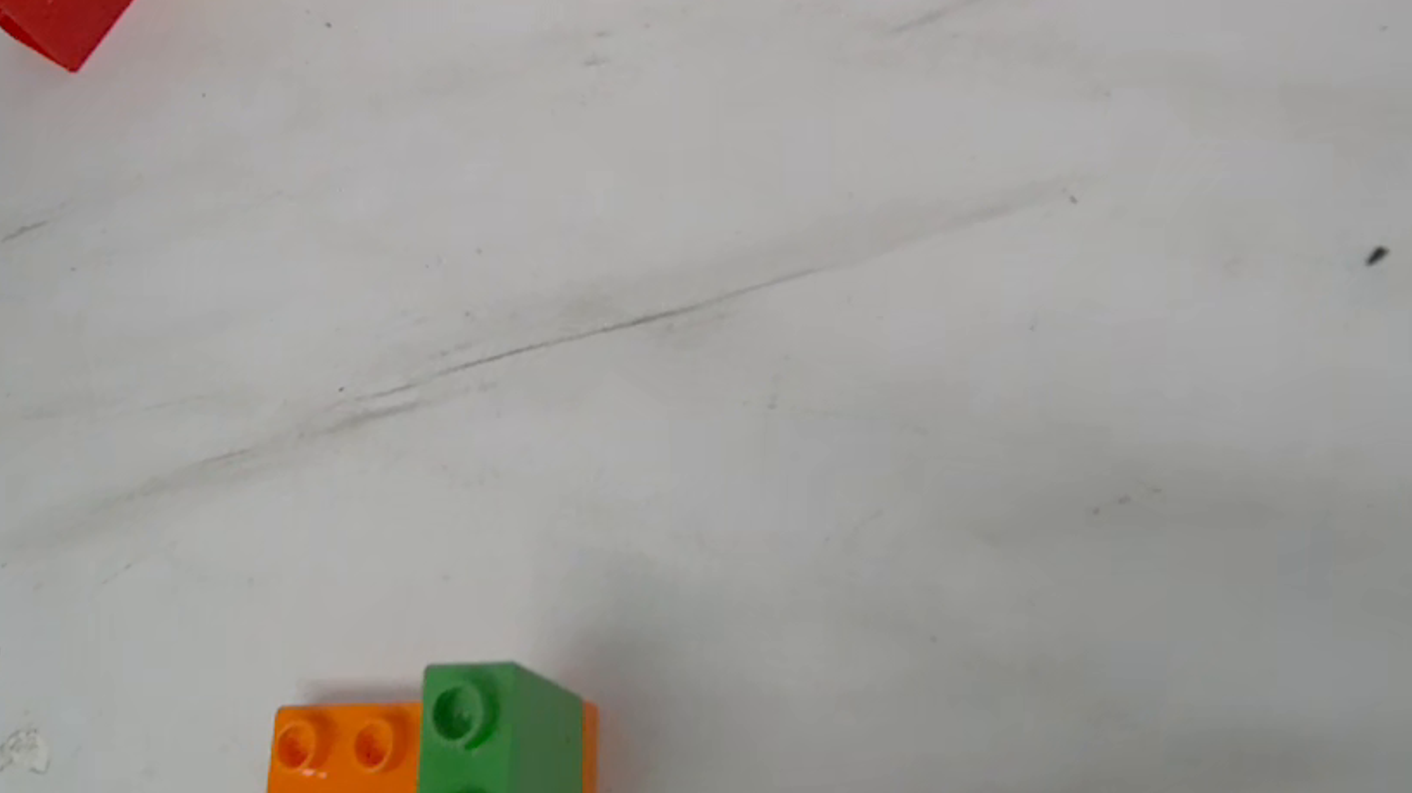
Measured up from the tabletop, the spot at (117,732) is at 0.000 meters.
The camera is 0.224 meters above the tabletop.
